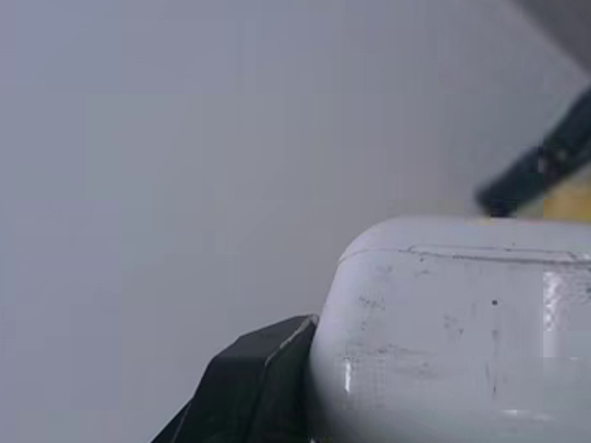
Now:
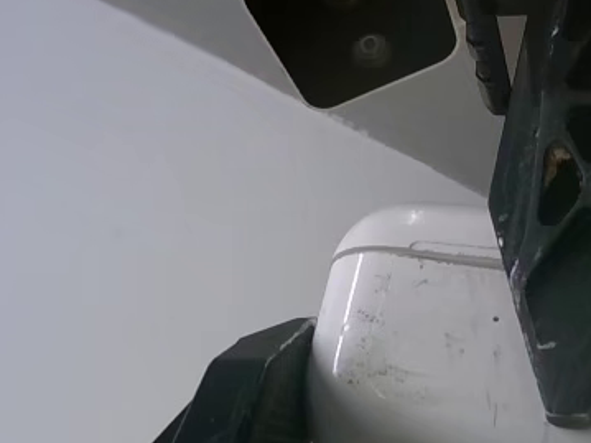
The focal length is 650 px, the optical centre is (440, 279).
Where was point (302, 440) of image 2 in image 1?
on the gripper
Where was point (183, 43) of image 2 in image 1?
out of view
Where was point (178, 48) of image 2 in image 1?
out of view
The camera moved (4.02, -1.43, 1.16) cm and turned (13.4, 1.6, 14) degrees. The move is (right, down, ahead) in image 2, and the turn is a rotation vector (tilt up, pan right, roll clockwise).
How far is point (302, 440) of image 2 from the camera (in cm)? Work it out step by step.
Match in image 1: it moves with the camera, so can't triangulate
Estimated depth ≈ 9.0 cm
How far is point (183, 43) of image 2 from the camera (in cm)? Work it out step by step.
Match in image 1: out of view, so can't triangulate
Estimated depth ≈ 83.6 cm
